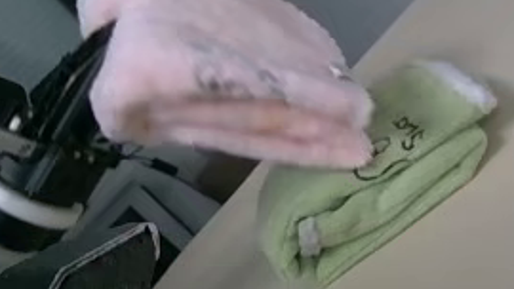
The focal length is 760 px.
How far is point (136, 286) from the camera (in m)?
0.093
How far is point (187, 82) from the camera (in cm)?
36.7
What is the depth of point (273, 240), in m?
0.476
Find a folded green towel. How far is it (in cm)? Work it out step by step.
Location: (372, 181)
Endpoints: (264, 256), (480, 84)
Apparent size = sqrt((480 - 264)^2 + (256 - 84)^2) = 276 px
True size ≈ 17.0 cm
Distance = focal length * true size / apparent size = 760 * 17.0 / 276 = 46.8 cm
